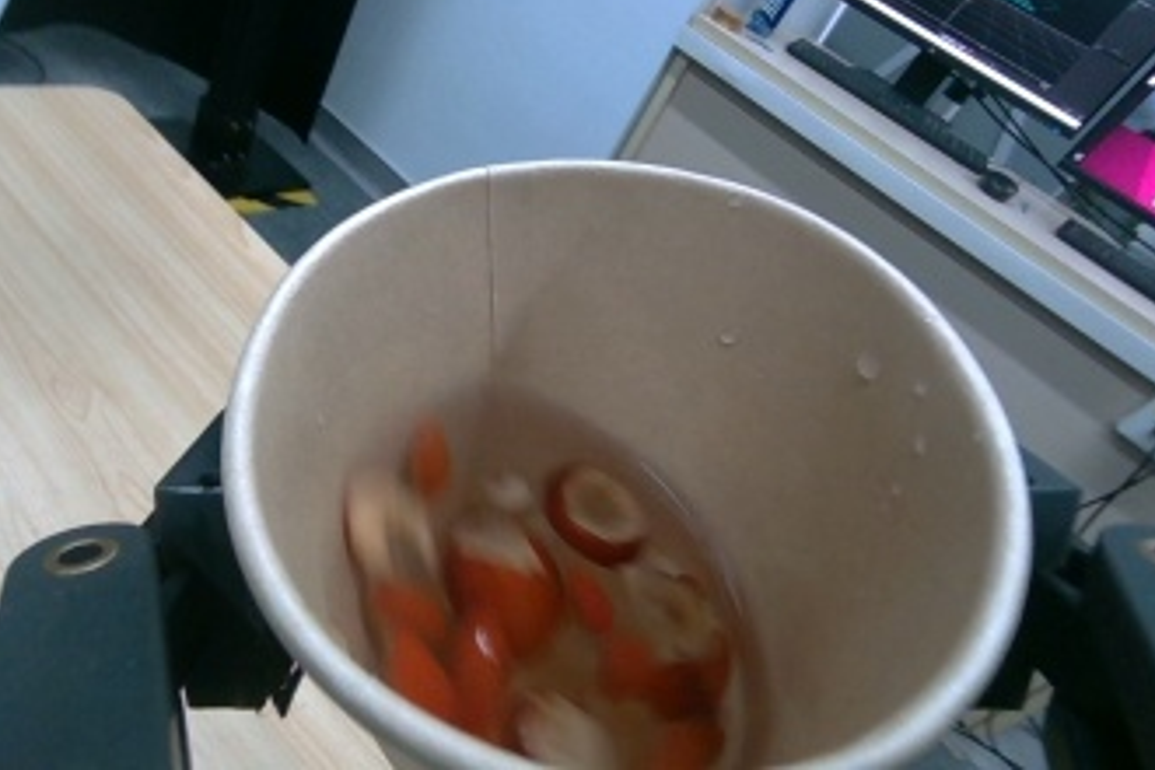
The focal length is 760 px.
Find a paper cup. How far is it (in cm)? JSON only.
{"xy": [750, 386], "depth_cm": 10.6}
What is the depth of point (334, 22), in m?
1.593
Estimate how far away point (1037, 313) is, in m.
1.150
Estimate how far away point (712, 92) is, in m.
1.371
